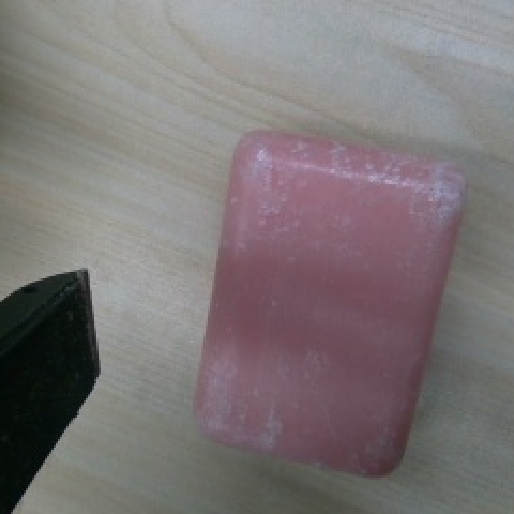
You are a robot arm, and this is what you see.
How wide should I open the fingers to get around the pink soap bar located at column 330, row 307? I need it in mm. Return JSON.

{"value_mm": 50}

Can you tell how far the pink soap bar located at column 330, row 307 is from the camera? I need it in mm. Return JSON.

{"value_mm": 103}

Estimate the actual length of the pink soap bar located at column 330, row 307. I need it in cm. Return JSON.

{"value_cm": 7.3}

